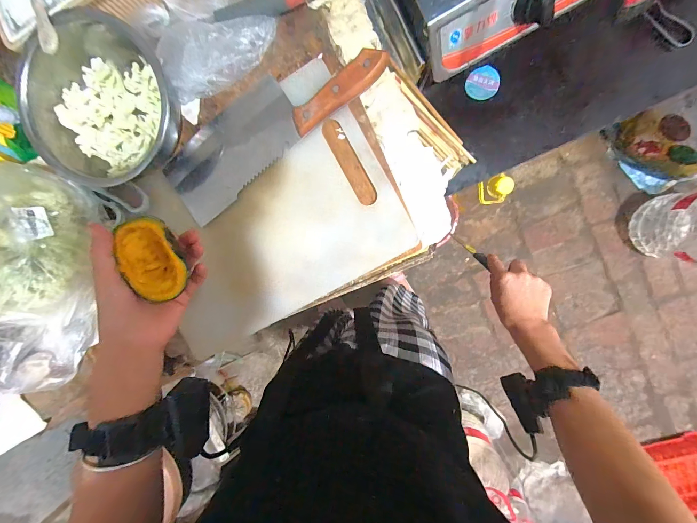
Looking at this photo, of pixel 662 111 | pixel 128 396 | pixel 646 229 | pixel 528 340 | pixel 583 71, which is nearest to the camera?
pixel 128 396

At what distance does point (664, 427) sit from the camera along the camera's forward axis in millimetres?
1137

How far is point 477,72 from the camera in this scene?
1.576 ft

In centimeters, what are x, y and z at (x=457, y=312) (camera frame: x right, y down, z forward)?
(45.1, 21.1, 125.1)

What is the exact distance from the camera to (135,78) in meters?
0.385

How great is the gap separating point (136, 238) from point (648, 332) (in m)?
1.602

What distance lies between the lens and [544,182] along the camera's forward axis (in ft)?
3.688

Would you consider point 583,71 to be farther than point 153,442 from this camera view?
Yes

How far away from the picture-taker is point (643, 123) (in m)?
0.942

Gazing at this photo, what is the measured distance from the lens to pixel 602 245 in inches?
44.78

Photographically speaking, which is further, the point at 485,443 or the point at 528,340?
the point at 485,443

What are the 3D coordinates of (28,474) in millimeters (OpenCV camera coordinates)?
(-867, 576, 820)

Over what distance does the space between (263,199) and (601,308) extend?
1.260 meters

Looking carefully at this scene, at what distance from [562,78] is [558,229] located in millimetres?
818

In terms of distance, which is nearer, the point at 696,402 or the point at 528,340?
the point at 528,340

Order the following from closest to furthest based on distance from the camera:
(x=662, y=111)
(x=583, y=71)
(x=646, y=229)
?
(x=583, y=71)
(x=662, y=111)
(x=646, y=229)

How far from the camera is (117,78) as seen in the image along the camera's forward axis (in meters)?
0.378

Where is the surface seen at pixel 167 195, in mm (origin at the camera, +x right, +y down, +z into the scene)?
(-242, -88, 406)

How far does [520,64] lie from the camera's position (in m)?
0.469

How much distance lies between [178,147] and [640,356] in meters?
1.601

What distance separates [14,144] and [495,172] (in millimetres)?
690

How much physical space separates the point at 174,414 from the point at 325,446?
6.08 inches

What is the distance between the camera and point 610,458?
27.2 cm
